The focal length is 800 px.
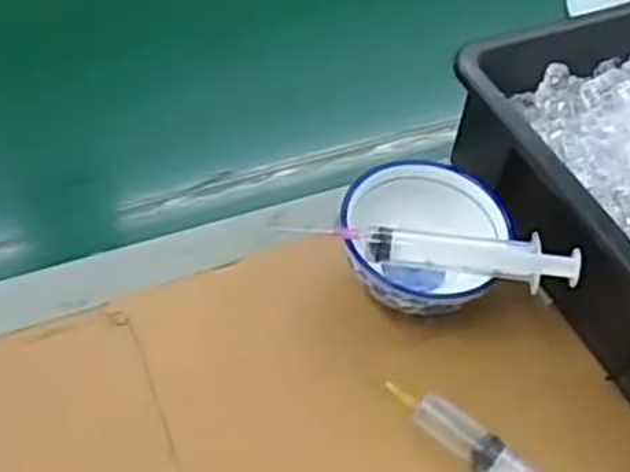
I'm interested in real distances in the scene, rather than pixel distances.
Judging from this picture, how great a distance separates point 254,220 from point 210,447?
158mm

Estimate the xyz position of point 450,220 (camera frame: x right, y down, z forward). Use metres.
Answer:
(0.083, -0.010, 0.493)

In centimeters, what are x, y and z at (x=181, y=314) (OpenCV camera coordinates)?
(-7.8, 4.6, 46.4)

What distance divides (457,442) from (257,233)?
180 millimetres

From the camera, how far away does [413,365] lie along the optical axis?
0.465 meters

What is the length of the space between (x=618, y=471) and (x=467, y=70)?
0.247 m

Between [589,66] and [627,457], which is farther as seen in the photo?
[589,66]

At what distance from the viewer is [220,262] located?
494mm

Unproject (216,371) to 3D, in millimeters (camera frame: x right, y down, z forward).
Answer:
(-55, 75, 445)

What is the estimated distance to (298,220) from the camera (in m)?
0.536

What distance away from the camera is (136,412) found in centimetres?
43.3

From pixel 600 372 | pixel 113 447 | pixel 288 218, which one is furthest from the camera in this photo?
pixel 288 218

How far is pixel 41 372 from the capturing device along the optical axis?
0.444m

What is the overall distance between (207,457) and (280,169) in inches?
8.54

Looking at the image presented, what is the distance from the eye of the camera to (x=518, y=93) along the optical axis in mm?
548

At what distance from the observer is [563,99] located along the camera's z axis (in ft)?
1.781

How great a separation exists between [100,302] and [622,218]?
30.6cm

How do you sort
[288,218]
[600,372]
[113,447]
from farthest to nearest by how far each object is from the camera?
1. [288,218]
2. [600,372]
3. [113,447]

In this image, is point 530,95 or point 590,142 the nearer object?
point 590,142

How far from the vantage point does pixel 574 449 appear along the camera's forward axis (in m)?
0.445

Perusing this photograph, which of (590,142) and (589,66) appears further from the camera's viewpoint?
(589,66)

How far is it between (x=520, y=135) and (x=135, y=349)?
0.254 meters

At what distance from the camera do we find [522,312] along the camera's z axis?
1.641 feet
